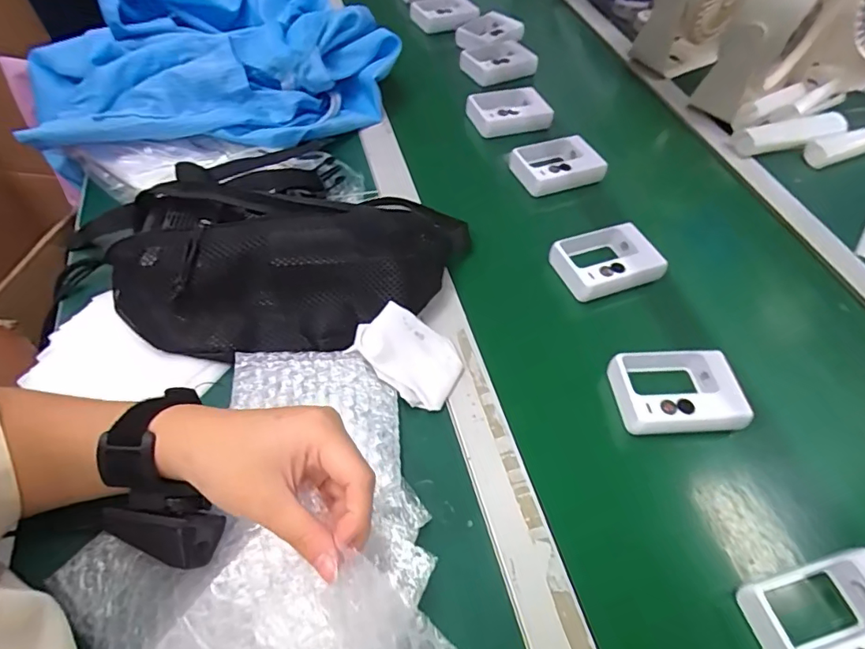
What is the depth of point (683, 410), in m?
0.399
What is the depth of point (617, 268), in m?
0.485
